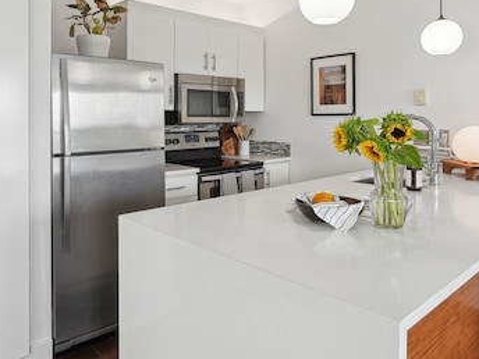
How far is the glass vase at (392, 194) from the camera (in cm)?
135.7
